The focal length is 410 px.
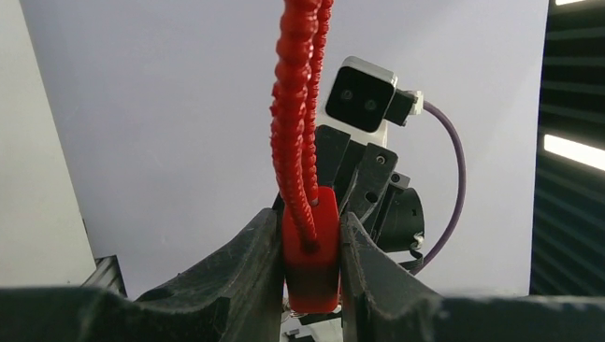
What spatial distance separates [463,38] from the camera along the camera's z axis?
0.782 metres

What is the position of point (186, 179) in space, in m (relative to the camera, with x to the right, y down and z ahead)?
(-0.222, 0.017, 0.791)

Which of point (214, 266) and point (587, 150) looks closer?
point (214, 266)

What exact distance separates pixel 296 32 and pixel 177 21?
0.713 meters

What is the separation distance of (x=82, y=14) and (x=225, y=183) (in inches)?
14.83

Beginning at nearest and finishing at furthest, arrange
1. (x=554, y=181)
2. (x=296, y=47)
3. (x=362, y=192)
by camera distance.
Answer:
(x=296, y=47) → (x=362, y=192) → (x=554, y=181)

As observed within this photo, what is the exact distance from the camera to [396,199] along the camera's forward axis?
341 mm

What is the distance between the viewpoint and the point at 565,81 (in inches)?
96.27

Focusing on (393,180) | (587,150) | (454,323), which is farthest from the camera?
(587,150)

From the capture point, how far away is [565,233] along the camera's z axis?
8.817 ft

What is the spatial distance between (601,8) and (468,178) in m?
1.989

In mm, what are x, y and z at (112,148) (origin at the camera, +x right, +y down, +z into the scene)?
(-347, -42, 758)

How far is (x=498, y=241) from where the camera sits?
93.6 centimetres

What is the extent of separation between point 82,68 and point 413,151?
2.099ft

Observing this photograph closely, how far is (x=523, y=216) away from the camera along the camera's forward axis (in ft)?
3.031

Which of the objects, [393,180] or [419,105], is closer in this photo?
[393,180]

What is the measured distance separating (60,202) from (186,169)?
21.3cm

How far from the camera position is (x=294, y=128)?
86mm

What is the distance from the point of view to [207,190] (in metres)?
0.800

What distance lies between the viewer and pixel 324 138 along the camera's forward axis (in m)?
0.258

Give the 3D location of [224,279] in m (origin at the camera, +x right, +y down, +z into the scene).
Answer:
(-0.016, 0.022, 0.083)

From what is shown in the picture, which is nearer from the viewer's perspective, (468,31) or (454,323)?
(454,323)

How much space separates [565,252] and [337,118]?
3089 mm
